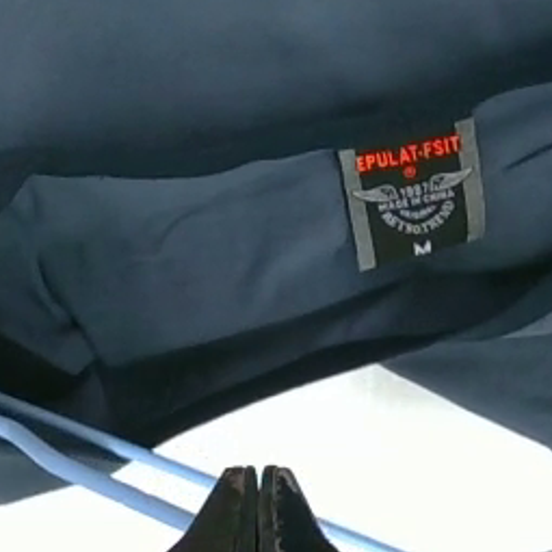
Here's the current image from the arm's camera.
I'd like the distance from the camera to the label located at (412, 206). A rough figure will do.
about 26cm
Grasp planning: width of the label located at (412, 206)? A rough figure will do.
about 4cm
